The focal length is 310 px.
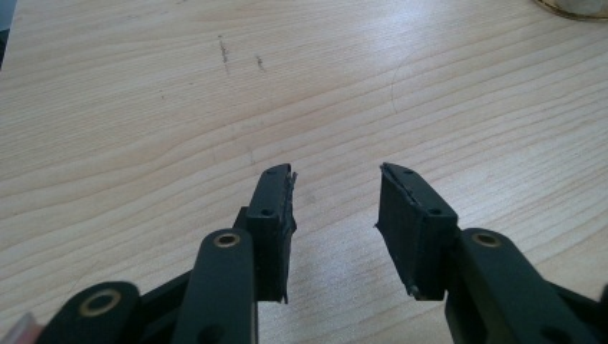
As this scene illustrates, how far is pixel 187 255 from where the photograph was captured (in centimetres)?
14.0

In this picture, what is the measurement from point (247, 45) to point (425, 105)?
0.122 meters

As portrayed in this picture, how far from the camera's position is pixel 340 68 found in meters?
0.191

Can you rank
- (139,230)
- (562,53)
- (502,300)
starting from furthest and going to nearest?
(562,53) → (139,230) → (502,300)

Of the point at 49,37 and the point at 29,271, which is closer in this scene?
the point at 29,271

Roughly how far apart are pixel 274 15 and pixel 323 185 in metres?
0.143

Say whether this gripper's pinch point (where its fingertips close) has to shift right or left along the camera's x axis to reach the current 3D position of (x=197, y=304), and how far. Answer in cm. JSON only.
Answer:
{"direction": "left", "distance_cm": 2.8}

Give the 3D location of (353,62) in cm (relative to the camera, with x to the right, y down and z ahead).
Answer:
(3.0, -6.8, 19.3)

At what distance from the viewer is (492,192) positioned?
14.3cm

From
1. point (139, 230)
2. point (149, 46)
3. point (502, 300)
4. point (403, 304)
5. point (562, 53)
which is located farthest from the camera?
point (149, 46)

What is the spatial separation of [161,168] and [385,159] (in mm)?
117

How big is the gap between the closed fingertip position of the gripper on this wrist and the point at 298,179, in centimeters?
4.3

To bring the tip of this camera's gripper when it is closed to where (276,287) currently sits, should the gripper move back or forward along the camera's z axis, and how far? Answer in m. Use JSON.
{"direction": "back", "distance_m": 0.033}

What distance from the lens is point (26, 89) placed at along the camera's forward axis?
0.205 m

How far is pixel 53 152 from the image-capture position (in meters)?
0.176

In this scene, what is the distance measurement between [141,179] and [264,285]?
0.114 meters

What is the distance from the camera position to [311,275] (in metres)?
0.131

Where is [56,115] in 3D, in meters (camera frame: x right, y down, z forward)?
(-0.153, -0.035, 0.191)

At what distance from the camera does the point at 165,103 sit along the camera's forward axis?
0.188 metres

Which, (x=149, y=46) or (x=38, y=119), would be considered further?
(x=149, y=46)

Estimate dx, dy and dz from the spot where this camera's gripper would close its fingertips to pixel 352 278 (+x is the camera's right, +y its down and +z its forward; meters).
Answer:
(0.010, 0.037, 0.016)

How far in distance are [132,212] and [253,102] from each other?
0.087m

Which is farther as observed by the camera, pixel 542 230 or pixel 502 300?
pixel 542 230

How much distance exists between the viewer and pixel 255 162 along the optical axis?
0.531ft

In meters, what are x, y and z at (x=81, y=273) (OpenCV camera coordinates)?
(-0.101, 0.046, 0.140)

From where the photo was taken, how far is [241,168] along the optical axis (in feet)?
0.528

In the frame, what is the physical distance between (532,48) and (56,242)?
0.283 m
